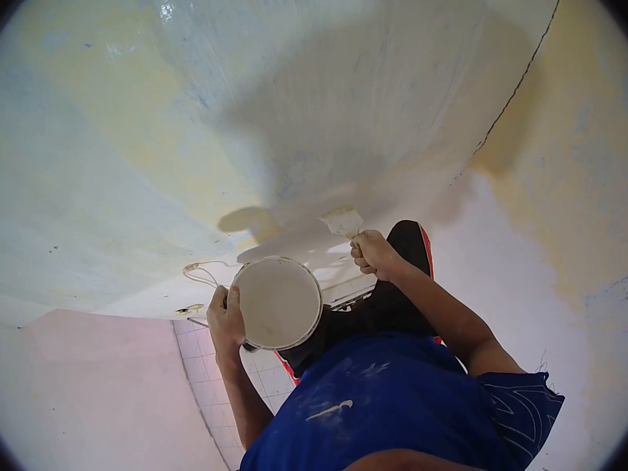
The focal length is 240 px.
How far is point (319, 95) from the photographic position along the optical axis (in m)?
0.279

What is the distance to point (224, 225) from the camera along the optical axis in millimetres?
508

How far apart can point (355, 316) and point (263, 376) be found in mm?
2266

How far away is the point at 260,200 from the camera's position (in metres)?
0.474

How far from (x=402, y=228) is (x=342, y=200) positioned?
10.37 inches

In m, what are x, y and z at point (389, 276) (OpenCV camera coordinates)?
(0.135, 0.073, 0.415)

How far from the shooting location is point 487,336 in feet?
1.017

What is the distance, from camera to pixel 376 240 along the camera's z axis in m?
0.434

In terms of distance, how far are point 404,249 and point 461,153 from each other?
1.127 ft

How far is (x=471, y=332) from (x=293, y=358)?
0.395 m

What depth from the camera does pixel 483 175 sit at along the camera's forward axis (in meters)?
0.609

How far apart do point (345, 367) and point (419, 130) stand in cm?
46.5

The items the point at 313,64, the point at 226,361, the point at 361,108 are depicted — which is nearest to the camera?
the point at 313,64

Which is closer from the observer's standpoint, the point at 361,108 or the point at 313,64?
the point at 313,64

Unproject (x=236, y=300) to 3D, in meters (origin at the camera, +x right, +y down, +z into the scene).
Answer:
(-0.143, 0.119, 0.417)

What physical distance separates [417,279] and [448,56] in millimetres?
379

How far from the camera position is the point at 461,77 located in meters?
0.298

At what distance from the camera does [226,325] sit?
37.5cm

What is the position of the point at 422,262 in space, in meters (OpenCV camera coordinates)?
(0.306, 0.077, 0.632)

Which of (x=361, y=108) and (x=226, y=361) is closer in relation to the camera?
(x=361, y=108)

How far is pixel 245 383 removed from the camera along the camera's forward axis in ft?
1.206

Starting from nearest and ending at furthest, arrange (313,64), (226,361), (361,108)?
(313,64) → (361,108) → (226,361)
